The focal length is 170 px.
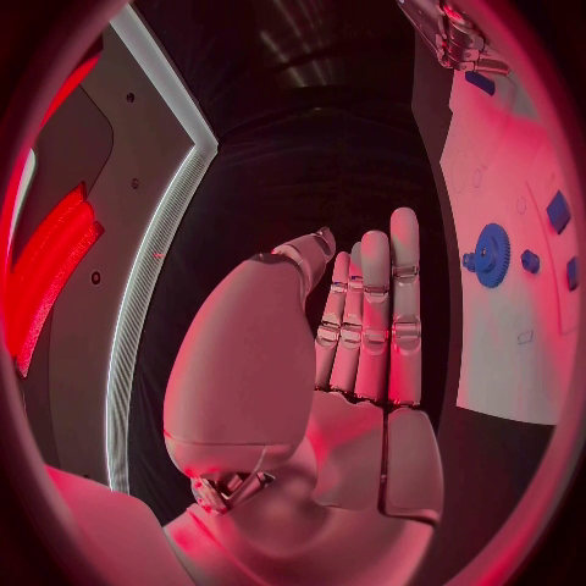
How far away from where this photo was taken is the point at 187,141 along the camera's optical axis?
115.4 centimetres

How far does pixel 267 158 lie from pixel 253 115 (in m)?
0.56

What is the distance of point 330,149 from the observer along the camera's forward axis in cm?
73.5

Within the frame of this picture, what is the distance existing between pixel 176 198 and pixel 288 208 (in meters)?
1.18

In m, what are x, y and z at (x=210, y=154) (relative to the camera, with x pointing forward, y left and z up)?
(1.300, 0.838, 1.109)

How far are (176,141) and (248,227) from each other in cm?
129.3

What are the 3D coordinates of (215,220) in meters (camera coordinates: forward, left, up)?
(0.962, 0.514, 0.381)

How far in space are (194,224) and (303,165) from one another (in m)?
0.86

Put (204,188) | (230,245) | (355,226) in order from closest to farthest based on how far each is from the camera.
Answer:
(355,226)
(230,245)
(204,188)

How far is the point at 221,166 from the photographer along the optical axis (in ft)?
3.76

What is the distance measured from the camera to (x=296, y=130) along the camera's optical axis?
887mm

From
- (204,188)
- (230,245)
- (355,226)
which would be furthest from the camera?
(204,188)

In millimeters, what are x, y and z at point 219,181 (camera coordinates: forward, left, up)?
(1090, 585, 695)

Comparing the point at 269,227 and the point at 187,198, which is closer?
the point at 269,227

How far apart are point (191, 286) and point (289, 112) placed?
3.985 feet

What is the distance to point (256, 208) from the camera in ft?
2.71

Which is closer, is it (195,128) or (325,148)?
(325,148)

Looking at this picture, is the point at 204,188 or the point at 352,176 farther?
the point at 204,188

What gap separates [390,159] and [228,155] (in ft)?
3.99

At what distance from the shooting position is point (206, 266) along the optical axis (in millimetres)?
883

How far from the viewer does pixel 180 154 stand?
1140 mm

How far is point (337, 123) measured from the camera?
30.19 inches

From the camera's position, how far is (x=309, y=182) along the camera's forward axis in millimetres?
731
